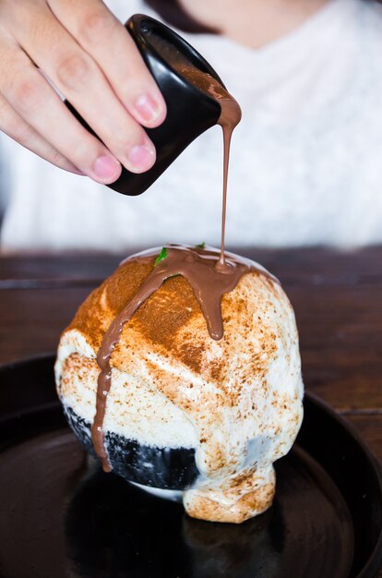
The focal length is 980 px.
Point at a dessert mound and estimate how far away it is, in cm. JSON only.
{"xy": [188, 387], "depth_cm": 46.3}
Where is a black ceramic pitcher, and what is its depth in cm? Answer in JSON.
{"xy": [175, 95], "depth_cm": 41.5}
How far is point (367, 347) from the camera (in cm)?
63.2
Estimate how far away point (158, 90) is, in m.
0.416
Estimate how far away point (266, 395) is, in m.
0.484
